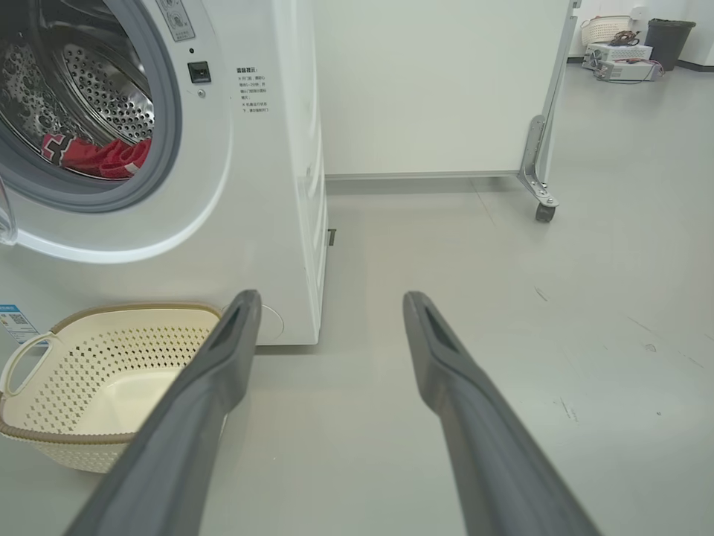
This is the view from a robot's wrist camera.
How far is the castered white panel at pixel (436, 83) away from the spot at (130, 159), in inches? Tell me briefly.
Approximately 29 in.
Need the closer of the spot at (130, 159) and the castered white panel at pixel (436, 83) to the camera. Tell me briefly.
It's the spot at (130, 159).
How far back from the lens is the spot at (564, 391), in inches? Tell me briefly.
22 in.
Along the viewing direction, how far away is the spot at (550, 187), in inches? Tell me briefly.
About 44 in from the camera.
Need to know how much deeper the spot at (663, 51) is than the spot at (212, 155). Answer in inches. Tell me briefly.
Looks like 72 in.
Guess how far the spot at (355, 253) is from the lens. Answer in inches. Tell me briefly.
Roughly 34 in from the viewpoint.
How far into the scene is the spot at (530, 228), counting from the camera, in inches? Tell me briefly.
37 in.
